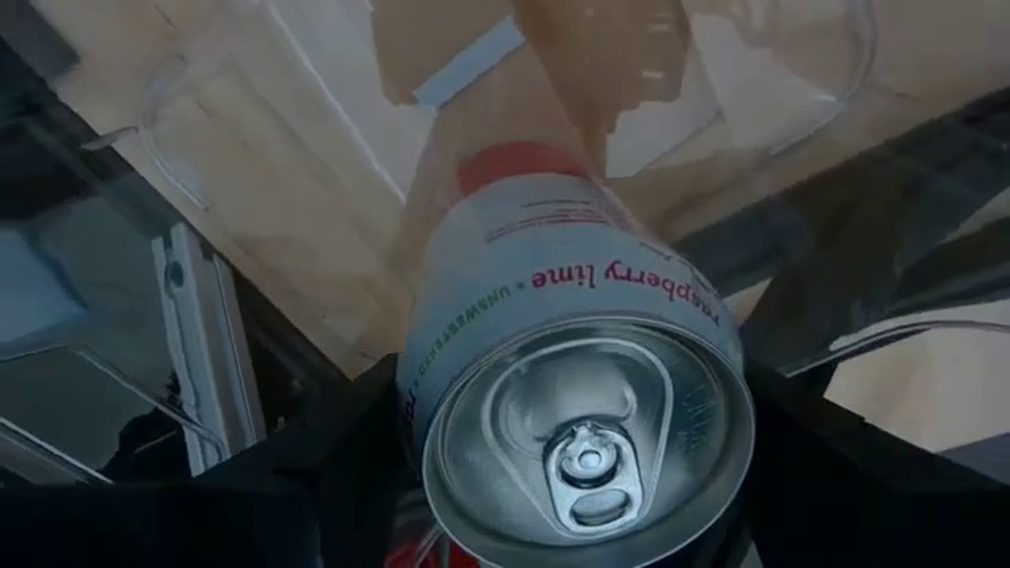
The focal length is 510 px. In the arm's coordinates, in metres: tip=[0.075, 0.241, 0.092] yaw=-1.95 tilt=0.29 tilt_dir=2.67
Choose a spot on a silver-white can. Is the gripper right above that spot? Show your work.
Silver-white can: pixel (568, 379)
Spot straight below the gripper: (559, 372)
Error right in the image ≈ -0.001 m
Error up in the image ≈ 0.020 m
Image right, in the arm's axes = (cos(yaw), sin(yaw)) = (cos(-1.95), sin(-1.95)) = (-0.370, -0.929)
Image up, in the arm's axes = (-sin(yaw), cos(yaw)) = (0.929, -0.370)
Move = error right × image right + error up × image up = -0.001 × (-0.370, -0.929) + 0.020 × (0.929, -0.370) = (0.019, -0.006) m
Goal = tip + move = (0.075, 0.241) + (0.019, -0.006) = (0.094, 0.235) m
Distance to move = √(0.019² + (-0.006)²) = 0.01992 m
Lined up (within 0.02 m)? 0.01992 < 0.02, so yes
